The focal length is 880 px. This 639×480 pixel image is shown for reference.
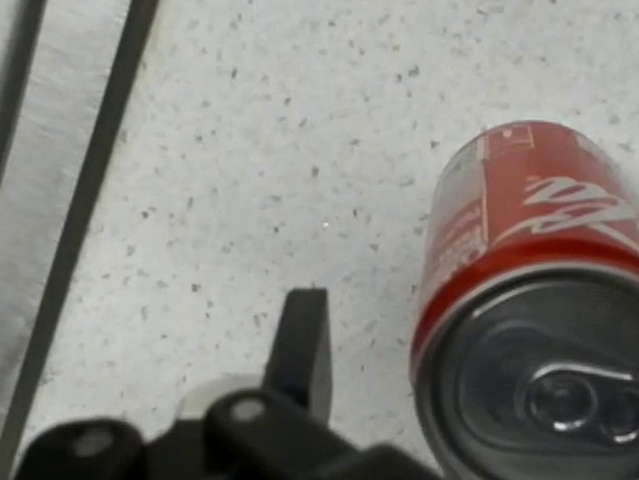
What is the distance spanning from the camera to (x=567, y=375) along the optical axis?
0.156 meters

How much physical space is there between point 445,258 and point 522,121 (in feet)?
0.277

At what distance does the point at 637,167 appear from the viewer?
247mm

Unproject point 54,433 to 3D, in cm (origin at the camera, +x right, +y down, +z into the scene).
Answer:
(-3.3, 2.4, 11.3)

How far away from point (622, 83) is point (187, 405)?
0.545 ft

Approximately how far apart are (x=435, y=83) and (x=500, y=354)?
0.113 meters

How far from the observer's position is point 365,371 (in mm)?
280

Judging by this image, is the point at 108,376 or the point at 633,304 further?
the point at 108,376

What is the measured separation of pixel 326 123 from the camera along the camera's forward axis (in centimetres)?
25.7

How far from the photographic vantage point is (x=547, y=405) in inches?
6.24

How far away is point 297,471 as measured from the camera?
10.1cm

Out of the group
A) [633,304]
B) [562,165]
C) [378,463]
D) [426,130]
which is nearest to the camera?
[378,463]

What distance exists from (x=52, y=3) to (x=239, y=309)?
0.340 feet

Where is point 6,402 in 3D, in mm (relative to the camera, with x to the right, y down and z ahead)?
(-97, 51, 285)

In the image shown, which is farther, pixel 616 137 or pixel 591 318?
pixel 616 137

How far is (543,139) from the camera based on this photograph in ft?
0.729

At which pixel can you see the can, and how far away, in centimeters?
[543,211], 17.1 centimeters

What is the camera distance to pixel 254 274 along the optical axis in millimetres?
275
